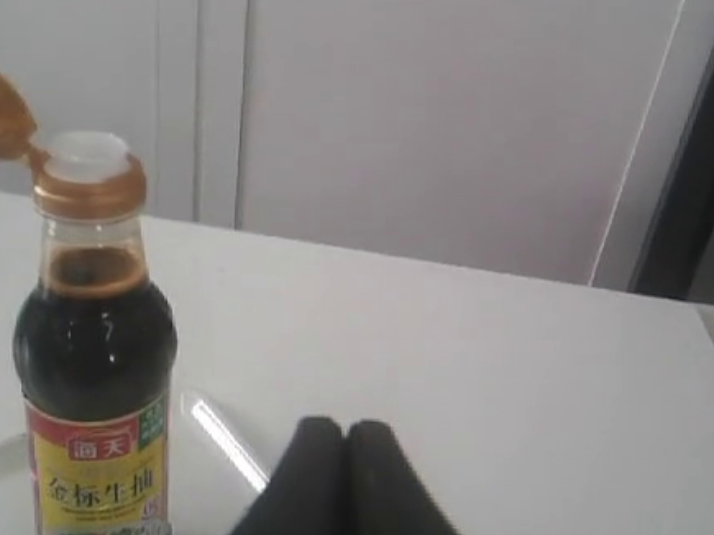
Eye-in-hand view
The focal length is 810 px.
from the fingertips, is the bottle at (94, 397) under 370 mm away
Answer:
Yes
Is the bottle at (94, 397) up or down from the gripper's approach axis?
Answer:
Down
